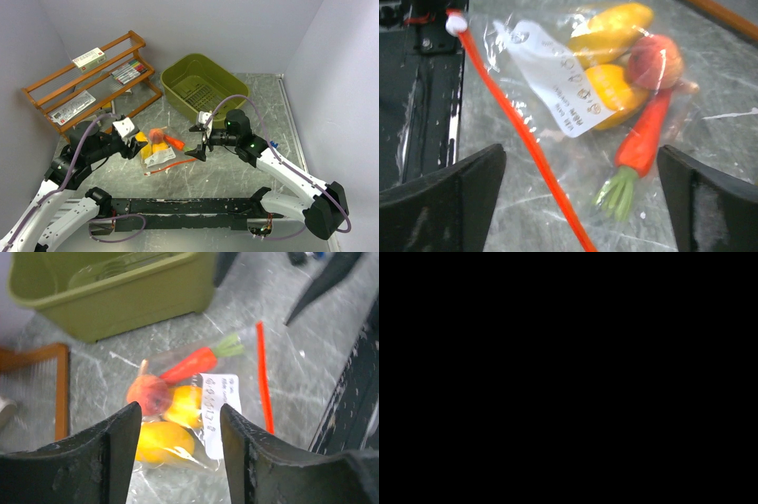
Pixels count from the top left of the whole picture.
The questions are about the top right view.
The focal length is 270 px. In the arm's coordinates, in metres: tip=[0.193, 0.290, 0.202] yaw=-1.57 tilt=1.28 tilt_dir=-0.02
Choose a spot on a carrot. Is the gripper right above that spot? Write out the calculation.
Carrot: at (642, 136)
Spot straight below the gripper: (577, 195)
Error right in the image ≈ 0.073 m
Error up in the image ≈ 0.059 m
Image right, in the arm's axes = (cos(yaw), sin(yaw)) = (cos(-1.57), sin(-1.57)) = (0.001, -1.000)
Image up, in the arm's axes = (-sin(yaw), cos(yaw)) = (1.000, 0.001)
Move = error right × image right + error up × image up = 0.073 × (0.001, -1.000) + 0.059 × (1.000, 0.001) = (0.059, -0.073) m
New position = tip + move = (0.193, 0.290) + (0.059, -0.073) = (0.252, 0.217) m
Length of the move = √(0.059² + (-0.073)²) = 0.094 m
Lined up (within 0.02 m)? 0.094 ≥ 0.02, so no
